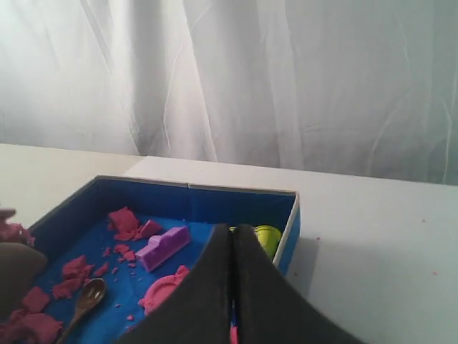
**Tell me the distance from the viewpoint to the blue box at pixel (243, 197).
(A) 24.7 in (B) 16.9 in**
A

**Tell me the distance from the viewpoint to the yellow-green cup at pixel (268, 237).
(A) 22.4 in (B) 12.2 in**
A

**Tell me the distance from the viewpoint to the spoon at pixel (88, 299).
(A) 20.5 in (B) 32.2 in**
A

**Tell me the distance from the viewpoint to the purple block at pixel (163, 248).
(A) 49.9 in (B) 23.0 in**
B

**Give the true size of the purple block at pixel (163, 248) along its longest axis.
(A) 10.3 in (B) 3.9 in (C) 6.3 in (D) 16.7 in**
B

